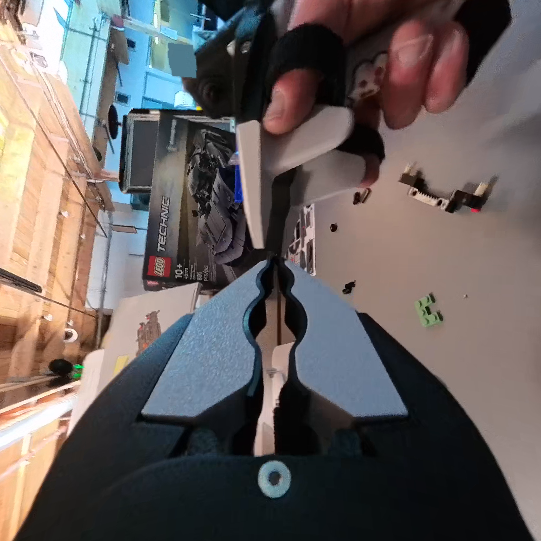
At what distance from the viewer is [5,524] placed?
3898 mm

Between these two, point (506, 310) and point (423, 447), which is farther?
point (506, 310)

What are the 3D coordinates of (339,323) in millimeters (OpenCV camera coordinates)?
(23, 18, 89)

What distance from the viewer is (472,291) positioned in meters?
0.190

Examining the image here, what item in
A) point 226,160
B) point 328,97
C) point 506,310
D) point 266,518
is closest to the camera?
point 266,518

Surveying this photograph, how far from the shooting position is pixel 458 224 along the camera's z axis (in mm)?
208

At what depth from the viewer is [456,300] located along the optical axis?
201 mm

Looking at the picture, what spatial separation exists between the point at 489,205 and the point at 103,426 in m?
0.242

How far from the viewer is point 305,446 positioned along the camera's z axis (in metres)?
0.346

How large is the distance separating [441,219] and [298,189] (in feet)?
0.426

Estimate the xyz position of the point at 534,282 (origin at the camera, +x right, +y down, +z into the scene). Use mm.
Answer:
(156, 8, 157)

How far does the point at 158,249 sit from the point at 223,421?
0.519m

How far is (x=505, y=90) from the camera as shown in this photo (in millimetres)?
191

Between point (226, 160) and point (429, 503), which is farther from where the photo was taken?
point (226, 160)

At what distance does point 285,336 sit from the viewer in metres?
0.505

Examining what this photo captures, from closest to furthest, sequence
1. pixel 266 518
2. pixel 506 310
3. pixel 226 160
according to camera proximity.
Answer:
1. pixel 266 518
2. pixel 506 310
3. pixel 226 160

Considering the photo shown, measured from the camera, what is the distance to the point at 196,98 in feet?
0.772

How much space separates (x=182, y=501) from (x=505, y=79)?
11.15 inches

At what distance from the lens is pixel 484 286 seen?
0.602 feet

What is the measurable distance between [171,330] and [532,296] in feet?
0.655

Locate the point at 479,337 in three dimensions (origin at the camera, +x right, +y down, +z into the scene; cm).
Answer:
(14.5, 4.8, 18.2)

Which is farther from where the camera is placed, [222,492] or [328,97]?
[328,97]

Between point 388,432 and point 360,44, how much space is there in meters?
0.184
